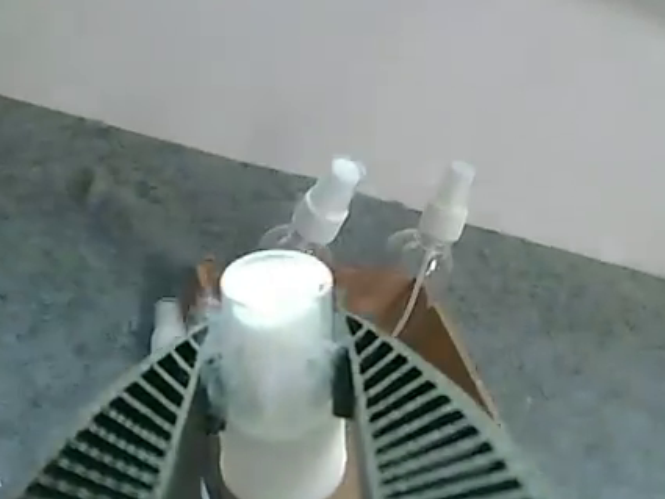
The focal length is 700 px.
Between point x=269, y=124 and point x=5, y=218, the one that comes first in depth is point x=5, y=218.
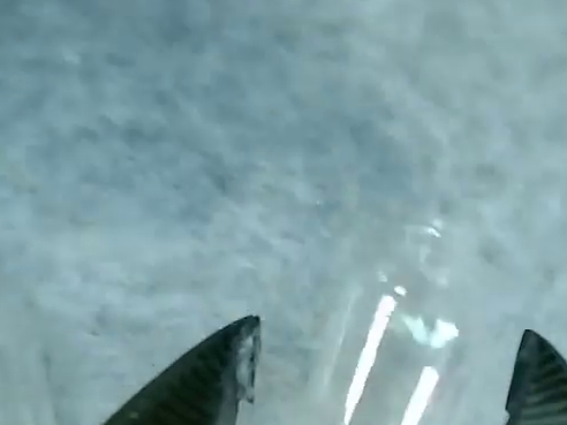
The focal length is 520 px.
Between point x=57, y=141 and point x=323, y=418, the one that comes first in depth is point x=57, y=141.
